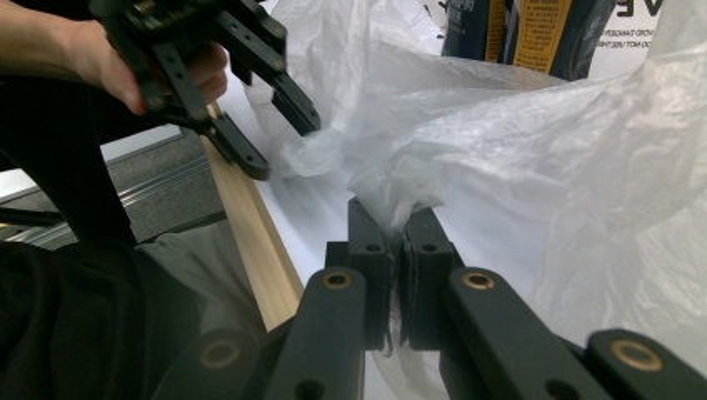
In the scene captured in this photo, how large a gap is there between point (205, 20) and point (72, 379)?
0.243 m

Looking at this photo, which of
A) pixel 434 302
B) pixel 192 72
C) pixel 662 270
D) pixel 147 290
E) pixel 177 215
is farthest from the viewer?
pixel 177 215

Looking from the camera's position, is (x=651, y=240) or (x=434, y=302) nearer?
(x=434, y=302)

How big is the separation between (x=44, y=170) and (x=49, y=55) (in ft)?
0.654

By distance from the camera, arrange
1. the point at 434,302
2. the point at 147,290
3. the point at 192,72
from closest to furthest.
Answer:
the point at 434,302 → the point at 192,72 → the point at 147,290

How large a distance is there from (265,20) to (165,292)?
0.241 metres

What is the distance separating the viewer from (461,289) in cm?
6.7

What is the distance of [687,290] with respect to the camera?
17.2cm

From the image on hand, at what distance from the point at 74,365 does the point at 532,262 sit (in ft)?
0.974

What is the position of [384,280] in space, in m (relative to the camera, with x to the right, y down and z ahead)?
(0.007, 0.018, 0.080)

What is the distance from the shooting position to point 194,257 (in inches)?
14.57

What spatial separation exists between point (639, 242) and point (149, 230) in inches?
53.85

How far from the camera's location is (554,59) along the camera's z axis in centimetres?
20.2

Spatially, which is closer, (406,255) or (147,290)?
(406,255)

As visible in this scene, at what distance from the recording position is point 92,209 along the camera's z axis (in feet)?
1.554

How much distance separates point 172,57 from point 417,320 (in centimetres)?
19.1

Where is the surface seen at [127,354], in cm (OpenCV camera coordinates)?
(-16.2, 11.1, 25.8)

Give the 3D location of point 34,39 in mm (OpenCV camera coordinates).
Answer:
(-247, -125, 280)

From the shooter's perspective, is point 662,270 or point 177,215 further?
point 177,215

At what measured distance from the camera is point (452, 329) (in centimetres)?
7.1

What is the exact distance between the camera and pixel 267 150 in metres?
0.294

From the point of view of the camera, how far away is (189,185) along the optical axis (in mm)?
1379

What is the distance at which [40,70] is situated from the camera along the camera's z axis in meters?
0.302
